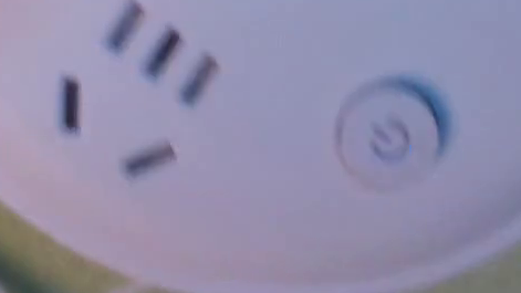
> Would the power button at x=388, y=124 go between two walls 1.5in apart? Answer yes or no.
yes
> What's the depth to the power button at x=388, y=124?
6.0in
